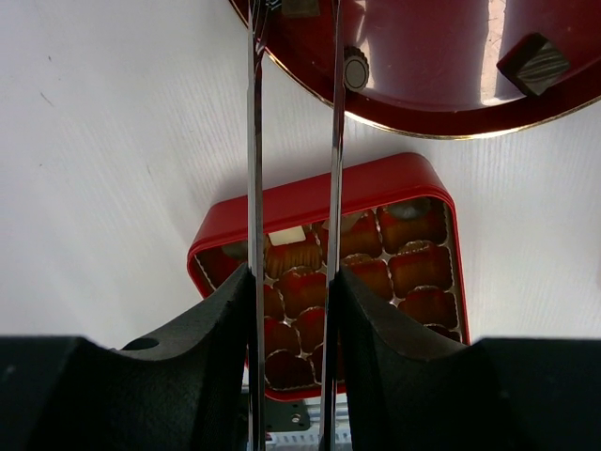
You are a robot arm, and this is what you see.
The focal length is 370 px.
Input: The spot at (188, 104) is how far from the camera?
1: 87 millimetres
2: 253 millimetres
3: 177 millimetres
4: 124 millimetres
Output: 2
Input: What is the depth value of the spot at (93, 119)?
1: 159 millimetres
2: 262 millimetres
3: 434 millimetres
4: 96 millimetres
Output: 2
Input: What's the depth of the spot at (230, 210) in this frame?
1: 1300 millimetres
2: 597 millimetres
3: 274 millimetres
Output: 3
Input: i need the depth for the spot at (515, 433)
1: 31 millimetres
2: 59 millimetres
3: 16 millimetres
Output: 1
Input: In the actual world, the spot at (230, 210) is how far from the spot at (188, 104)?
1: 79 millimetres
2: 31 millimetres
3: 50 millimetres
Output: 1
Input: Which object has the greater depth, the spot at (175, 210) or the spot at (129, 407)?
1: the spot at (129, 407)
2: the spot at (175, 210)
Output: 2
